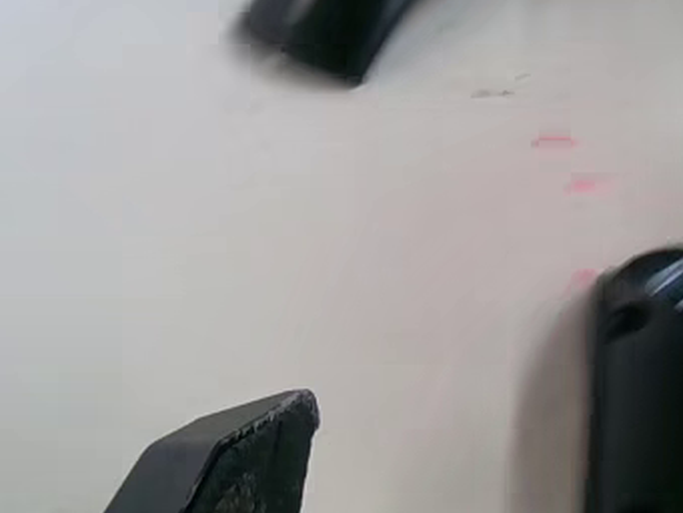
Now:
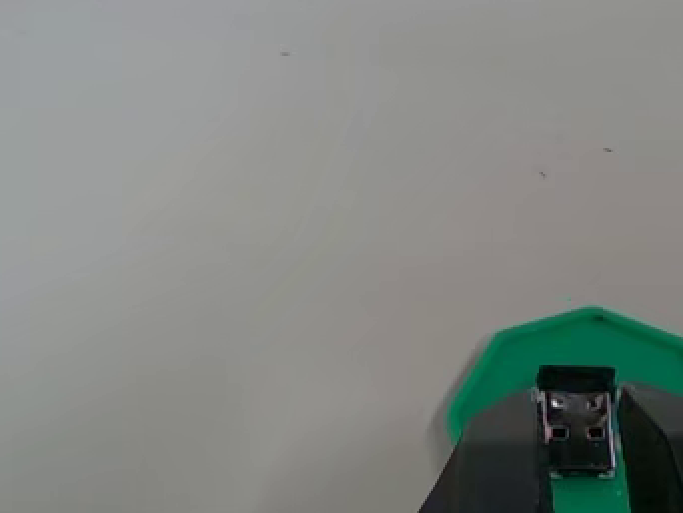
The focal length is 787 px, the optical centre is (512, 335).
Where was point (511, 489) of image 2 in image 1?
on the gripper
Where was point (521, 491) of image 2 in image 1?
on the gripper
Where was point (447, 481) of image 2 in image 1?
on the gripper
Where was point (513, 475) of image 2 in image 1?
on the gripper
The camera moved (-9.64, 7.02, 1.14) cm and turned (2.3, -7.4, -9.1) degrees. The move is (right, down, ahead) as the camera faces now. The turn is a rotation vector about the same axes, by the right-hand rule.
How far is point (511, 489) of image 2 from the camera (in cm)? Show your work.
In image 1: it moves with the camera, so can't triangulate
Depth by eye ≈ 7.1 cm
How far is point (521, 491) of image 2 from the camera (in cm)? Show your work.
In image 1: it moves with the camera, so can't triangulate
Depth by eye ≈ 7.1 cm
